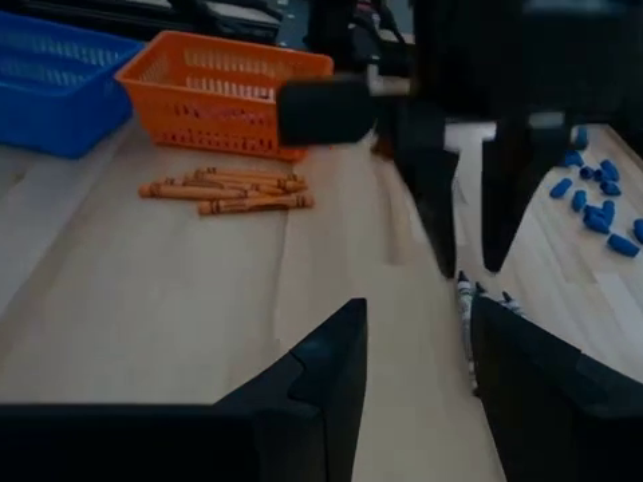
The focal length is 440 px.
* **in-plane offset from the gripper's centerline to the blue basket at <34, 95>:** Left: 24 centimetres, up: 5 centimetres
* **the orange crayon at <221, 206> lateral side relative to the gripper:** Left
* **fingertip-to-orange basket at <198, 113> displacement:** Left: 15 centimetres, up: 3 centimetres, forward: 25 centimetres
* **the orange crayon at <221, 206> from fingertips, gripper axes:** Left: 12 centimetres, down: 3 centimetres, forward: 20 centimetres
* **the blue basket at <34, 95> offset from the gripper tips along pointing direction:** 20 centimetres
